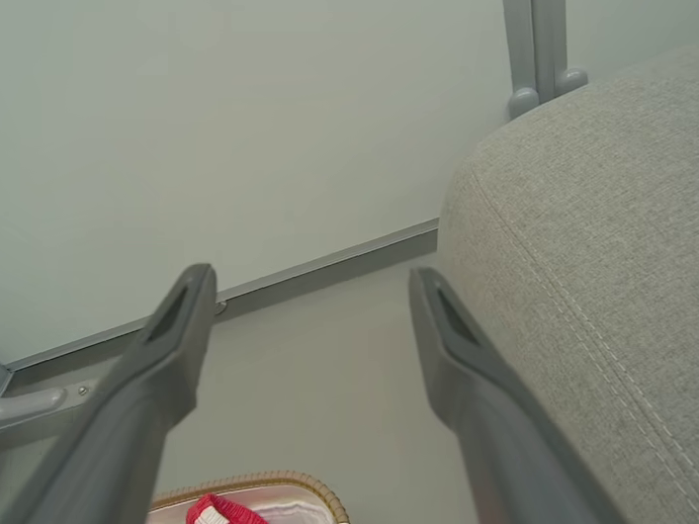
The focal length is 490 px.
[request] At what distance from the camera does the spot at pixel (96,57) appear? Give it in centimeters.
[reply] 54.6 cm
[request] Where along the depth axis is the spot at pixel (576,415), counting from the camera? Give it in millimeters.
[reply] 253 mm
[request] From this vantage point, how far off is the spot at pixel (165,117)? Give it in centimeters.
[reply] 60.7 cm
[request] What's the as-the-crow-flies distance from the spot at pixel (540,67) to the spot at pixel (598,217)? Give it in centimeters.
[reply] 44.4 cm
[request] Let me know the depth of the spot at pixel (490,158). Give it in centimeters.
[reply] 39.3 cm
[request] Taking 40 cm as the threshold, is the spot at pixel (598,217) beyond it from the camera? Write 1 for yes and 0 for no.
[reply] 0
